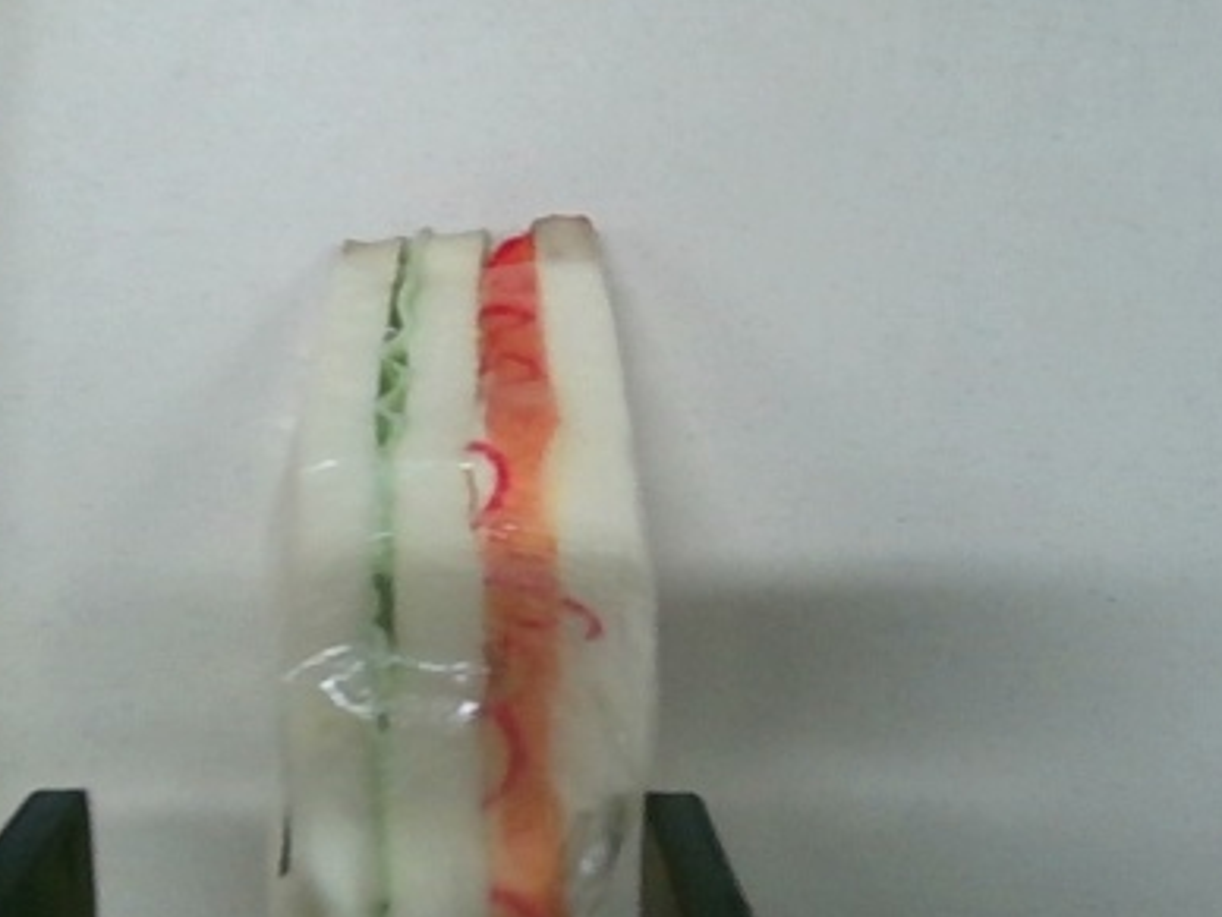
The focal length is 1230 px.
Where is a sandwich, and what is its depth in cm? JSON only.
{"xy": [448, 619], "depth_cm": 16.2}
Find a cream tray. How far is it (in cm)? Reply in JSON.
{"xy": [1025, 241], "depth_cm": 22.8}
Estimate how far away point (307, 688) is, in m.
0.16
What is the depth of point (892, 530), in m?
0.23
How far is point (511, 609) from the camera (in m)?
0.16
